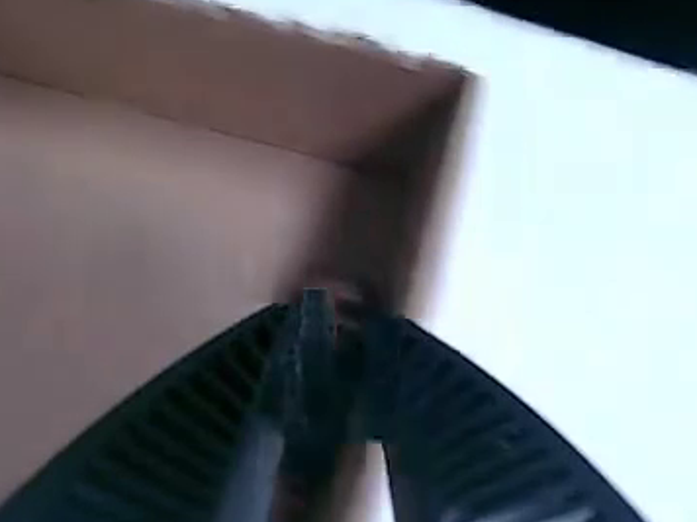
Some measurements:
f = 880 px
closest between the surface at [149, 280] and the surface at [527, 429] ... surface at [527, 429]
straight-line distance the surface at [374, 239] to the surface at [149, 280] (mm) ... 58
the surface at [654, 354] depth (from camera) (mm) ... 227
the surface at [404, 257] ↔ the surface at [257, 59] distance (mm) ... 61
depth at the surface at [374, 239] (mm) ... 233
